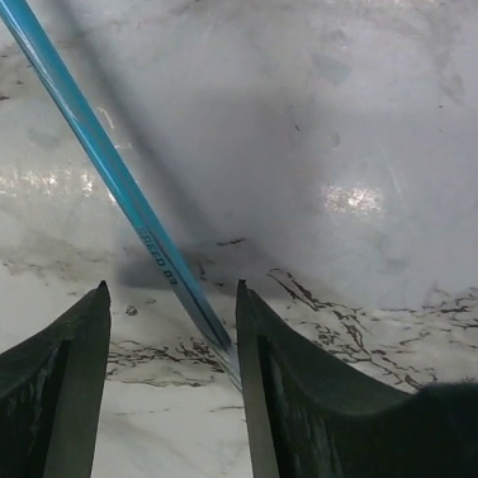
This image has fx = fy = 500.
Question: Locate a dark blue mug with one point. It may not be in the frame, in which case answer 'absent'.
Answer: absent

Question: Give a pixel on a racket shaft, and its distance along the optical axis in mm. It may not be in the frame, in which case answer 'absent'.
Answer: (88, 135), 127 millimeters

